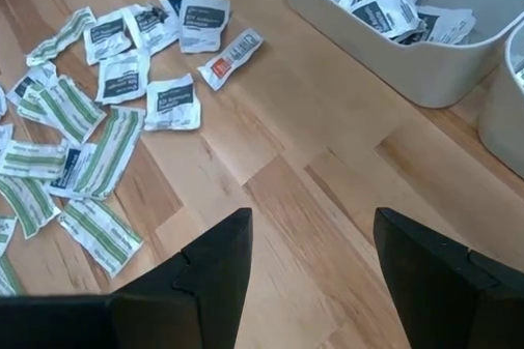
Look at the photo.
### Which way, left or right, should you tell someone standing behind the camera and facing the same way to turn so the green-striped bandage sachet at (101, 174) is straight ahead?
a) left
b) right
a

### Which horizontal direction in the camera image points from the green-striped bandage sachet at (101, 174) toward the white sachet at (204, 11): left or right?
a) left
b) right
b

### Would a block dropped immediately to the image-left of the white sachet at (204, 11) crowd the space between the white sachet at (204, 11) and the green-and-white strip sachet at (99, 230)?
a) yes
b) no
a

